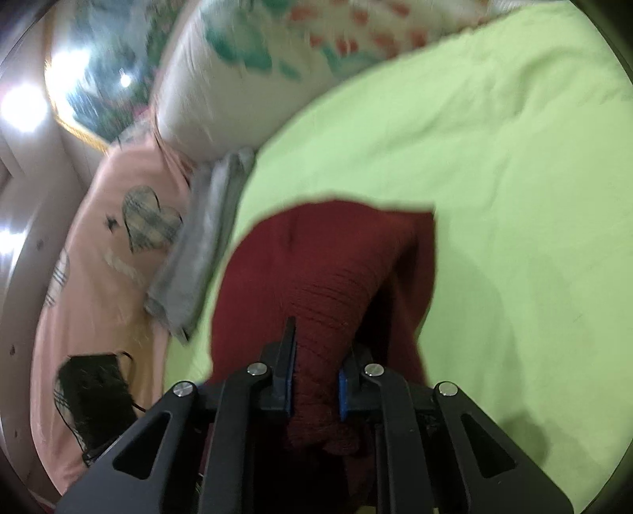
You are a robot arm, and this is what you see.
**Question:** What's the distance to the sheet seen at <514, 198> from the camera position?
**Answer:** ~12.9 cm.

**Question:** Which one is more distant from the lens: the folded grey cloth seen at <198, 245> or the point at <357, 380>?
**Answer:** The folded grey cloth seen at <198, 245>.

**Question:** I'd like the distance from the camera to the point at <277, 346>.
**Answer:** ~9.0 cm.

**Question:** Say which is more distant from the camera: the point at <444, 392> or the point at <114, 350>.
**Answer:** The point at <114, 350>.

**Question:** Camera-to-point at <136, 381> range?
**Answer:** ~47.4 cm.

**Question:** Camera-to-point at <495, 231> range?
**Answer:** ~13.8 cm.

**Question:** Please estimate how far the point at <357, 380> lies from the sheet seen at <514, 198>.
**Answer:** ~16.5 cm.

**Question:** Tell me the distance between the camera and the point at <497, 172>.
**Answer:** ~14.4 cm.

